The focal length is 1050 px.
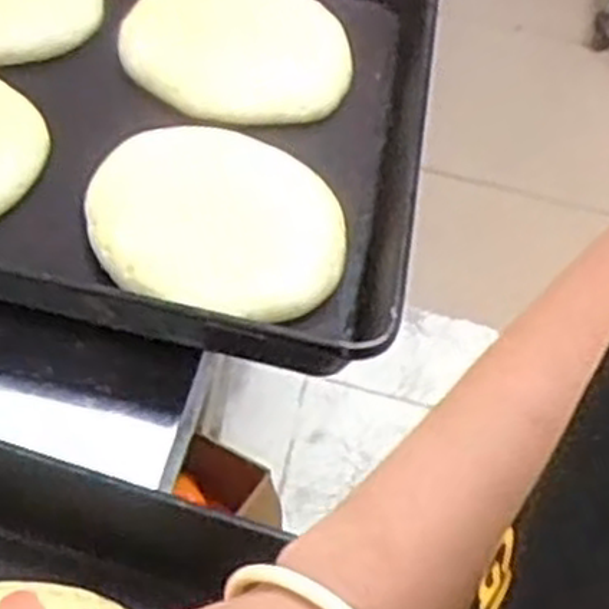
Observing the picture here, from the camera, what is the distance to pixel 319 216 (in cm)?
59.4

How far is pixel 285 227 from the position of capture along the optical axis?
0.59m

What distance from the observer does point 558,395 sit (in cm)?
29.9

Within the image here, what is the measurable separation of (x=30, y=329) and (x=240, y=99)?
0.23 m

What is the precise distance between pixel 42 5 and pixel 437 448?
549 mm

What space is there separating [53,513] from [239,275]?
18.9 centimetres

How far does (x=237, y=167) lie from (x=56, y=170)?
0.348ft

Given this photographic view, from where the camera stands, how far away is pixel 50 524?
1.421ft

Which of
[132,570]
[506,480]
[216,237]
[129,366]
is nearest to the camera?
[506,480]

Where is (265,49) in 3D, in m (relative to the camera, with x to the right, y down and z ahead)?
(-0.027, -0.167, 0.700)

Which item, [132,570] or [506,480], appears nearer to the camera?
[506,480]

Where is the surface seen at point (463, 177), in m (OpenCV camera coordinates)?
(0.312, -0.252, 2.171)

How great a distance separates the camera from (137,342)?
531 mm

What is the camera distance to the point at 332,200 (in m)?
0.61

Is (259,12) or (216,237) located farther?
(259,12)

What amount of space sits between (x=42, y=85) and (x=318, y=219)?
19.7cm

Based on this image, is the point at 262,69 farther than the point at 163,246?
Yes

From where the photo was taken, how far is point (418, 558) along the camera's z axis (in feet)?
0.90

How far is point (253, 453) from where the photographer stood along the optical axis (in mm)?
1551

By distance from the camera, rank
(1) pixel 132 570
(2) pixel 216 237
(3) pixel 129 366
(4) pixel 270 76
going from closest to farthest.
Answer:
1. (1) pixel 132 570
2. (3) pixel 129 366
3. (2) pixel 216 237
4. (4) pixel 270 76

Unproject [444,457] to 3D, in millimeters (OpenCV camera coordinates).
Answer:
(38, 43, 296)

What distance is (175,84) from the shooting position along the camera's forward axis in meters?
0.67

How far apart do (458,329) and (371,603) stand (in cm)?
158.1
